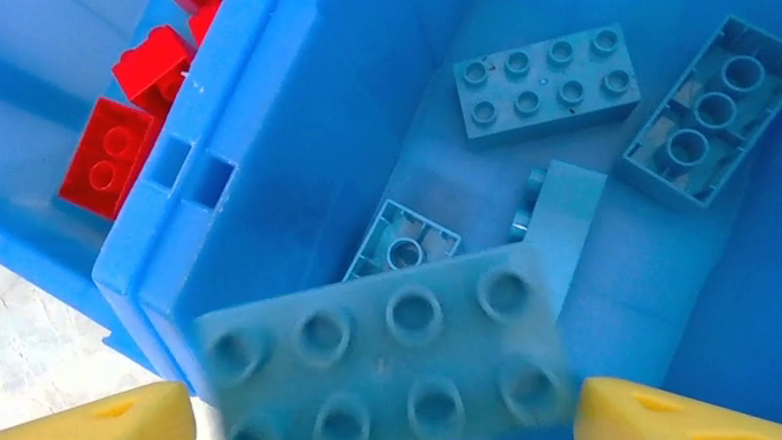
**If the teal-blue lego at column 736, row 85 were turned to face away from the blue brick at column 570, row 82, which way would it face in the image, left or right?**
right

**From which side should air be blown at the teal-blue lego at column 736, row 85 to move it away from the photo's middle, left or right?**
left

